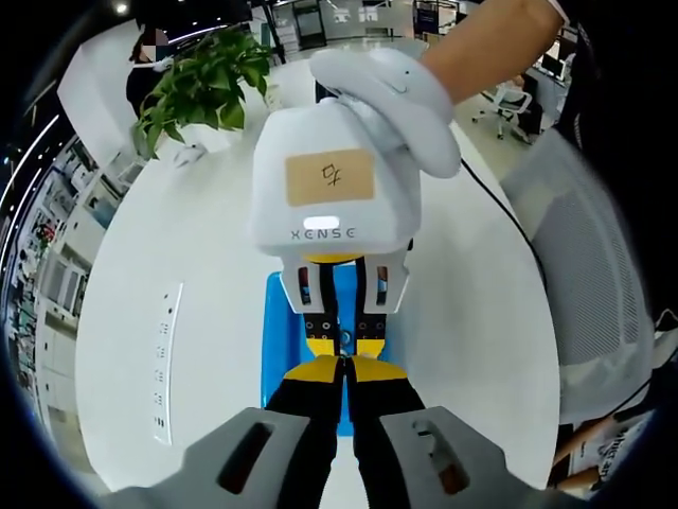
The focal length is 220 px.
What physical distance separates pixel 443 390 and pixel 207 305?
1.095ft

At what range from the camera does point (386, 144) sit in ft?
0.21

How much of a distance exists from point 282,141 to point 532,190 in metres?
0.43

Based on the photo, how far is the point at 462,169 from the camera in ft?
1.18

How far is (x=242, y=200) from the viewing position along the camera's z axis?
381mm

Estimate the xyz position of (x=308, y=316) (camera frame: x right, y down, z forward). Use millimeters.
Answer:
(-25, 43, 154)

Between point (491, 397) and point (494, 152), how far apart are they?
2.00 m

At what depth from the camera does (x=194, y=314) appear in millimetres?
278

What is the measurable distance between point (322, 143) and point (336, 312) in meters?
0.12

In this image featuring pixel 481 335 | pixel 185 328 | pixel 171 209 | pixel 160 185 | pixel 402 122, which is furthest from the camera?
pixel 160 185

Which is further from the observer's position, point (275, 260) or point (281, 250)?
point (275, 260)

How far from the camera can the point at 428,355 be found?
8.74 inches

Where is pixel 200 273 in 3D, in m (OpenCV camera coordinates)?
(-0.235, 0.029, 0.313)

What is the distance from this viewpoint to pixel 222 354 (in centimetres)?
24.5

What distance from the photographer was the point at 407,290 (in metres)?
0.26

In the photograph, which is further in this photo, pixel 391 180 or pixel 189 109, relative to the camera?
pixel 189 109

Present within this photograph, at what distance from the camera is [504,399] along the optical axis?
0.17m

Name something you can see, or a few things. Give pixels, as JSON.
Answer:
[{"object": "tweezers", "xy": [339, 341]}]
